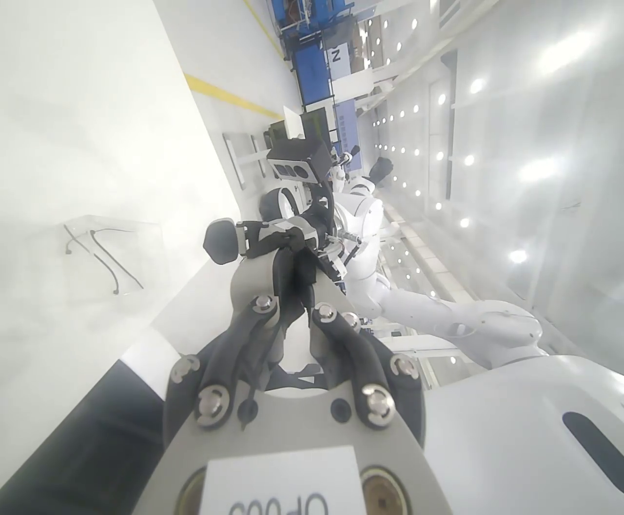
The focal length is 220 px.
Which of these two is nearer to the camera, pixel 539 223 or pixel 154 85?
pixel 154 85

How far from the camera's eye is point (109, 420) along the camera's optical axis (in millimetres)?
533

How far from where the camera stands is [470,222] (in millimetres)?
4904

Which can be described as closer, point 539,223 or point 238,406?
point 238,406

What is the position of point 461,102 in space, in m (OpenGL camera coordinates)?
(3.443, 3.253, -4.630)

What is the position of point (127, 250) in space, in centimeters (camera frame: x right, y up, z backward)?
(-24.2, 0.7, -30.5)

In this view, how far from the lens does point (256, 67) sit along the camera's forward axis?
9.618ft

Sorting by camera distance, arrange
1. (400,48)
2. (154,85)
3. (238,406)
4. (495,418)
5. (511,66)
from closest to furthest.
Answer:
(238,406) < (495,418) < (154,85) < (511,66) < (400,48)

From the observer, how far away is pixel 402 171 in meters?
6.456

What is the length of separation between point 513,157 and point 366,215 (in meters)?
5.354

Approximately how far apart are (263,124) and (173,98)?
2771 millimetres

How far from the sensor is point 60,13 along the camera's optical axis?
10.61 inches

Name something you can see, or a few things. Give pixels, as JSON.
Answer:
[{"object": "zip ties", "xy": [99, 253]}]

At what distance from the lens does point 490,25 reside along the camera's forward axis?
3862mm

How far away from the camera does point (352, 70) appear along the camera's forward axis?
5.319 metres

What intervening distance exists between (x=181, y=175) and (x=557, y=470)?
2.187 ft

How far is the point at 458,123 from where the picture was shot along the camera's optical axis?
4805mm

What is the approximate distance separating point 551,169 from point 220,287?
5.067 meters
